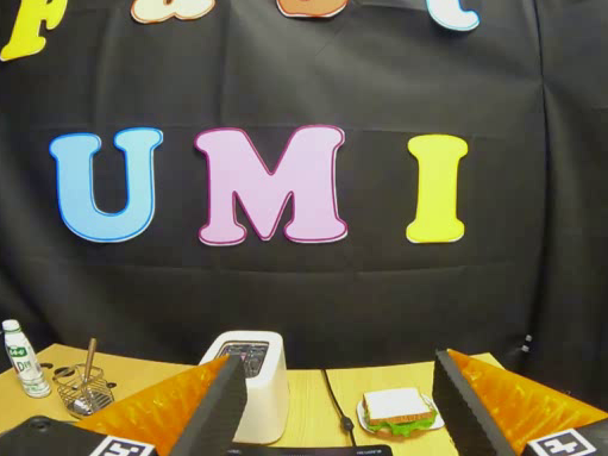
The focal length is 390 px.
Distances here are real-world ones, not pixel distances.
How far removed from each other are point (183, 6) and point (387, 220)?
92.6 centimetres

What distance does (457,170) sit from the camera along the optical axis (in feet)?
3.322

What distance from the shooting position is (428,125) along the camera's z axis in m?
0.999

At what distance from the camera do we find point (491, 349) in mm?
1082

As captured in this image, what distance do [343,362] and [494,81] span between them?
41.54 inches

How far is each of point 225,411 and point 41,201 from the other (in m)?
1.103

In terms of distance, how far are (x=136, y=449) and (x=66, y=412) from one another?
0.819 metres

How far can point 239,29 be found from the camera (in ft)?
3.109

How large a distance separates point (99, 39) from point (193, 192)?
60.9cm

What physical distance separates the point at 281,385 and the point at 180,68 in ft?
3.017

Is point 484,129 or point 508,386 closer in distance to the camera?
point 508,386

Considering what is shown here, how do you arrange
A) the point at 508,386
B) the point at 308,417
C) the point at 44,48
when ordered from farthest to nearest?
the point at 44,48
the point at 308,417
the point at 508,386

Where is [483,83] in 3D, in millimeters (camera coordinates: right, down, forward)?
(538, -484, 999)

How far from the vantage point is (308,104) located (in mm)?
984

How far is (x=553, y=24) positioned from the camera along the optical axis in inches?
35.76

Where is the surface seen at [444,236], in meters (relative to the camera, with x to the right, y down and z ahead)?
(0.388, 0.032, 1.027)

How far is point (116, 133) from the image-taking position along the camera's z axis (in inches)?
37.25

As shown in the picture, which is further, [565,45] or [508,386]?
[565,45]

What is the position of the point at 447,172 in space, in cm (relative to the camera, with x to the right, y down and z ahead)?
(39.7, -17.1, 100.9)

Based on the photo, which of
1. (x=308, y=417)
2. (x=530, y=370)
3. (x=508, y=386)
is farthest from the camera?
(x=530, y=370)

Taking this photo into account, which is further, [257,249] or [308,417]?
[257,249]

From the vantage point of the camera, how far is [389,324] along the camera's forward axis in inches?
41.06

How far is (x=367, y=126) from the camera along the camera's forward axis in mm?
992
